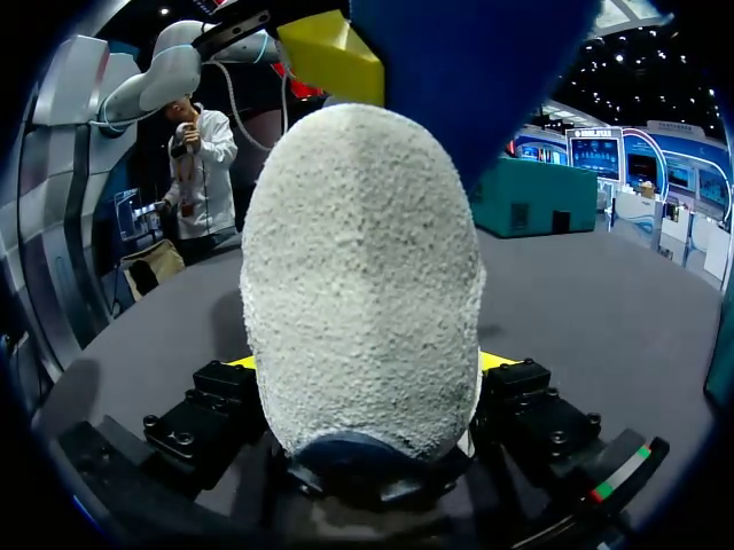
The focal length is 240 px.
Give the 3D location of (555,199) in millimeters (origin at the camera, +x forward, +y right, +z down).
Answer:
(354, 347, -121)

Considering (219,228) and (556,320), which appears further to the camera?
(219,228)

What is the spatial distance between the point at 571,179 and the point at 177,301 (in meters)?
0.70

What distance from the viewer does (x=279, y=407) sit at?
2.10 inches

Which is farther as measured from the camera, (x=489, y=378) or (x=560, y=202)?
(x=560, y=202)

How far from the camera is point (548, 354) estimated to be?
127 mm

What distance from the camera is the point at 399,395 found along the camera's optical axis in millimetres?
49

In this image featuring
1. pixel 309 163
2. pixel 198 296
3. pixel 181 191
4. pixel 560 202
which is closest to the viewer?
pixel 309 163

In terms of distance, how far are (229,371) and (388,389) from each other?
2.40 inches

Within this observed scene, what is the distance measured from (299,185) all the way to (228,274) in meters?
0.35

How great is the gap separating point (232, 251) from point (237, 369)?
47.0 cm

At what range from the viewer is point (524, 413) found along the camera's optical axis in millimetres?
51

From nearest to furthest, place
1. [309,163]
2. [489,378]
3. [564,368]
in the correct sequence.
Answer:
[309,163]
[489,378]
[564,368]

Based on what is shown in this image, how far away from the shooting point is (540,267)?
257mm

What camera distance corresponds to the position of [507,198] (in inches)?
14.00

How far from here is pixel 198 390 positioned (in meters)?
0.06

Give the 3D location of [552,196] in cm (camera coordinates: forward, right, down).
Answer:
(35.1, 33.6, -12.5)

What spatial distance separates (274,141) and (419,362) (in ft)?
9.31

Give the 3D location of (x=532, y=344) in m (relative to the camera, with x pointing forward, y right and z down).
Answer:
(0.141, 0.116, 0.058)

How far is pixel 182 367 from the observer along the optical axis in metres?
0.14

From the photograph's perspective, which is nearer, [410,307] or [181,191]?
[410,307]

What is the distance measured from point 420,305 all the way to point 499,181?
0.40 m

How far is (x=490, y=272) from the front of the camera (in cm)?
26.6
